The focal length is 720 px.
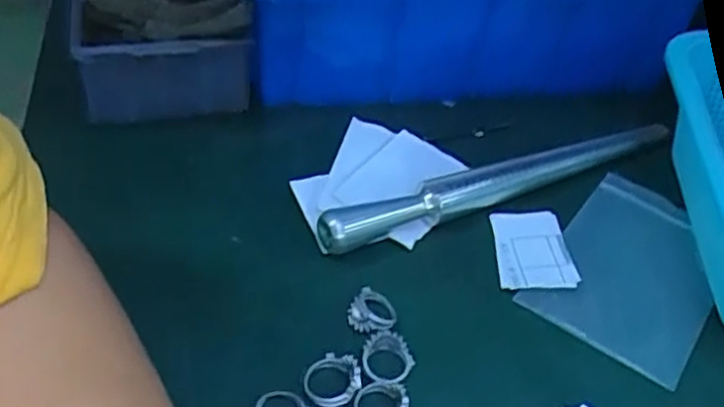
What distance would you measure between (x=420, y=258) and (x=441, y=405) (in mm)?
86

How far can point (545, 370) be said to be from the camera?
324mm

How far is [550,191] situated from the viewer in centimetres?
40.0

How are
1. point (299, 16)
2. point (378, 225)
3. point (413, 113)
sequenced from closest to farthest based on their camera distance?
point (378, 225) → point (299, 16) → point (413, 113)

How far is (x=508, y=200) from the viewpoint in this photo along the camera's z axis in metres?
0.391

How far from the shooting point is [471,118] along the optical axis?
0.442 m

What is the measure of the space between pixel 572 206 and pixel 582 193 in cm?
1.5

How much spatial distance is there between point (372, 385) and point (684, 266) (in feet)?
0.582

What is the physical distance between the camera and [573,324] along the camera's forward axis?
0.340m

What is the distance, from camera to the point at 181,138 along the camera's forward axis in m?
0.451

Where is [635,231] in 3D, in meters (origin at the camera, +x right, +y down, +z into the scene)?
(0.146, 0.015, 0.386)

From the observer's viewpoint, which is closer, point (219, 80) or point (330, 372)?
point (330, 372)

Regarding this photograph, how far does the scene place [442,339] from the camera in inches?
13.02

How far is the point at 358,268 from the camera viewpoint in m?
0.355

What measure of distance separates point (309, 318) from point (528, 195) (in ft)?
0.467

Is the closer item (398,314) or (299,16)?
(398,314)

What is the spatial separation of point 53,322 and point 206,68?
22.5cm

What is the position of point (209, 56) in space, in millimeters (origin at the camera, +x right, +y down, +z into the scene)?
(-88, -85, 418)

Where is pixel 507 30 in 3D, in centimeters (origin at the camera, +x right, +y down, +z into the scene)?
(8.5, -10.1, 42.2)

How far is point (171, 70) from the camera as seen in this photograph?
0.430 m

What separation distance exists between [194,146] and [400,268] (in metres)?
0.173

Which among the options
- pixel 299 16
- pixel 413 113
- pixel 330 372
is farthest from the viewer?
pixel 413 113

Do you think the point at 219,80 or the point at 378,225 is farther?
the point at 219,80
